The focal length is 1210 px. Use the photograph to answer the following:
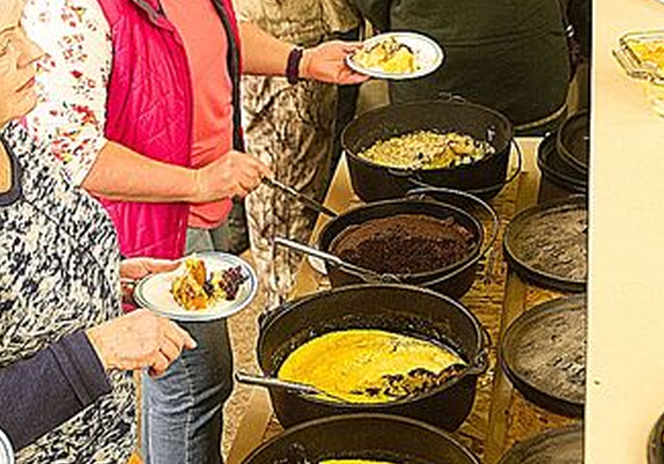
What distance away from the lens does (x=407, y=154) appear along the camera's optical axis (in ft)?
7.90

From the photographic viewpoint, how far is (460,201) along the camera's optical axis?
2.20 metres

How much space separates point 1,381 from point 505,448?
74 centimetres

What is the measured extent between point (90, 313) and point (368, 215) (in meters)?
0.61

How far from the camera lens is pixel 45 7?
2.00m

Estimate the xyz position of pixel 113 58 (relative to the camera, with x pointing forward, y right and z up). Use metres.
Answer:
(2.06, -0.38, 0.30)

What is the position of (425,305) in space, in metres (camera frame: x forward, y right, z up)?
(1.92, 0.15, -0.11)

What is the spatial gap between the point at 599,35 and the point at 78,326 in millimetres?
957

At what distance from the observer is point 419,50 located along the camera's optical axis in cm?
264

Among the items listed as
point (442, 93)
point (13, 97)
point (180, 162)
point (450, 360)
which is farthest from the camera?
point (442, 93)

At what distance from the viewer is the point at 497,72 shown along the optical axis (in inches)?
116

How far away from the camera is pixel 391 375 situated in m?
1.86

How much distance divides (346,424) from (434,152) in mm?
885

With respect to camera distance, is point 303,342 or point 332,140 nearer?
point 303,342

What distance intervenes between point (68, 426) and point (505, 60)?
160cm

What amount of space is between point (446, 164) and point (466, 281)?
0.42 metres

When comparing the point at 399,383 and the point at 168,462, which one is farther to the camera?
the point at 168,462

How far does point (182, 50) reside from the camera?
2.17 m

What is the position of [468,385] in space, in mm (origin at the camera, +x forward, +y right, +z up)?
(1712, 190, -213)

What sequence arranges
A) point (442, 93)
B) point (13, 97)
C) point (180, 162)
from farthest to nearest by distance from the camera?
point (442, 93)
point (180, 162)
point (13, 97)

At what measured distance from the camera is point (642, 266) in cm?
139

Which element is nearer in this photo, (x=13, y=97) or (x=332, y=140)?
(x=13, y=97)

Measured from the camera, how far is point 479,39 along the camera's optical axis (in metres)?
2.91
